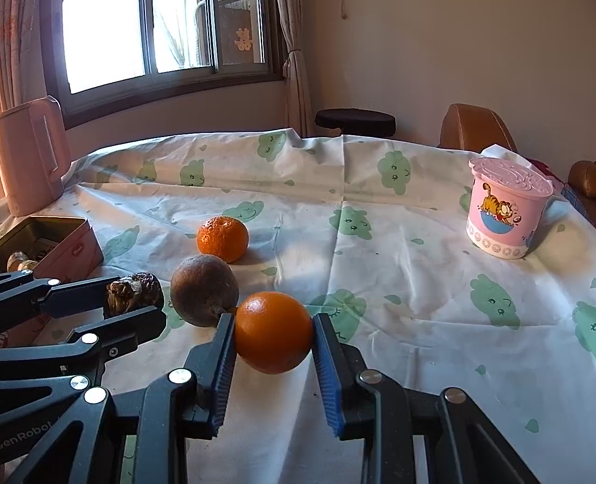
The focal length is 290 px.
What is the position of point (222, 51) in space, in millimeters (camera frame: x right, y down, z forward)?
(-485, -1317, 1609)

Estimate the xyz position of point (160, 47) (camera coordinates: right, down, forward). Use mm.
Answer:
(-748, -1116, 1215)

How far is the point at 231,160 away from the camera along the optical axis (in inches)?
15.36

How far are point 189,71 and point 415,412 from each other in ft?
6.094

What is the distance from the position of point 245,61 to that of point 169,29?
0.750 m

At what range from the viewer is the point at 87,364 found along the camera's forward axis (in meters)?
0.083

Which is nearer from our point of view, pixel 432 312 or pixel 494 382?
pixel 494 382

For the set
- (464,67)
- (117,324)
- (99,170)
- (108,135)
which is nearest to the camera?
(117,324)

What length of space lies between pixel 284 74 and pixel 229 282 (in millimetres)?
2335

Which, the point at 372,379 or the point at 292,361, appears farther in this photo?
the point at 292,361

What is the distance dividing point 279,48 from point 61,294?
2430 mm

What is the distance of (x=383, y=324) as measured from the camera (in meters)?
0.187

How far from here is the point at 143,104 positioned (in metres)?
1.178

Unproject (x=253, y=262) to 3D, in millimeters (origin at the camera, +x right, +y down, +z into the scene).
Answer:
(-39, 18, 248)

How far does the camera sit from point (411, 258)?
25.2 cm

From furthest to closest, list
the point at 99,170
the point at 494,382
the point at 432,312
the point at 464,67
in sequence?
the point at 464,67, the point at 99,170, the point at 432,312, the point at 494,382

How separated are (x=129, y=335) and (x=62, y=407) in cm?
5.7

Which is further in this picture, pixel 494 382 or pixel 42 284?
pixel 494 382

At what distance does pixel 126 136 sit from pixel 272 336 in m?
1.450

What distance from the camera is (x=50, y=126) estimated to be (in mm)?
336

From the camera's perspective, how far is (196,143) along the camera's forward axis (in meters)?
0.415

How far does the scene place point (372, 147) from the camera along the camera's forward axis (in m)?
0.370

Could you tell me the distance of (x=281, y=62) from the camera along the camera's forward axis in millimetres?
2013
